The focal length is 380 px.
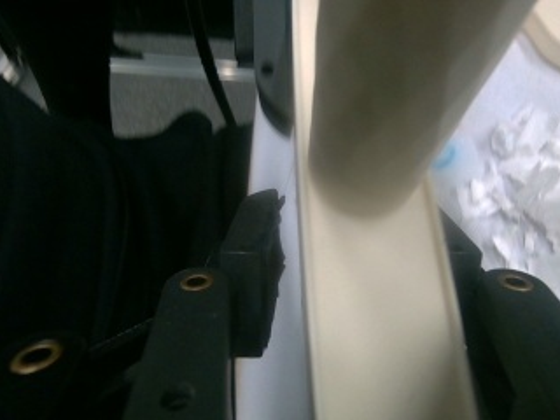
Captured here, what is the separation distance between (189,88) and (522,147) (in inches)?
45.20

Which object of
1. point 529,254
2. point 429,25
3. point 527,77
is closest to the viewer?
point 429,25

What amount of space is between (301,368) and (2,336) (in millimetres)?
130

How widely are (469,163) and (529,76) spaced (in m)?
0.125

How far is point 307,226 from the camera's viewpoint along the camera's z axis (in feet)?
0.271

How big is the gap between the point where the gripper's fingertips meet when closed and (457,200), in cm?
13.8

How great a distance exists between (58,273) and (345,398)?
0.181 m

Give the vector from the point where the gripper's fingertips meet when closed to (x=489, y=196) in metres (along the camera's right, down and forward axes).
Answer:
(0.108, -0.014, 0.105)

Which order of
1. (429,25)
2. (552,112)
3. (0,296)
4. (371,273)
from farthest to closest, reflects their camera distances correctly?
(552,112)
(0,296)
(371,273)
(429,25)

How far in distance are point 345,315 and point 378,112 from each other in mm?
38

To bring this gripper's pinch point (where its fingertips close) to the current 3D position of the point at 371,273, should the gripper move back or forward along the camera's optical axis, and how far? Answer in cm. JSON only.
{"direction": "back", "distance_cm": 3.6}

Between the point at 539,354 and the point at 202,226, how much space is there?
0.208 m

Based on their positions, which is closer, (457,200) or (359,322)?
(359,322)

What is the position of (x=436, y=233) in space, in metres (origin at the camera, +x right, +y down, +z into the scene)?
(0.033, 0.005, 0.079)

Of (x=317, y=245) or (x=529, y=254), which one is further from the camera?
(x=529, y=254)

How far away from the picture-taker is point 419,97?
0.061 m

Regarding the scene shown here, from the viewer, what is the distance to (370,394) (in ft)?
0.209

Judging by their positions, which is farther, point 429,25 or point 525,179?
point 525,179

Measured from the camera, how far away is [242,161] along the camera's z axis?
0.846ft

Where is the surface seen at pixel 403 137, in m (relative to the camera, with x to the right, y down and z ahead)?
(0.023, -0.013, 0.069)

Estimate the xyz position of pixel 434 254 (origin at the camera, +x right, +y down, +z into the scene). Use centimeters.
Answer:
(3.2, 0.9, 7.6)

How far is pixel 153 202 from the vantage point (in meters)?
0.247

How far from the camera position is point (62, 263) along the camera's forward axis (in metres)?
0.201

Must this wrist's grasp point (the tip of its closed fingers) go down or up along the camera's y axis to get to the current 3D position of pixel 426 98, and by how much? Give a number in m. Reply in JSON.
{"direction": "up", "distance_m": 0.025}

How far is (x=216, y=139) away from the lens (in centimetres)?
27.4

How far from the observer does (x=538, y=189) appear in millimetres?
217

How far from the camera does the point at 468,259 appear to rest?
0.077 m
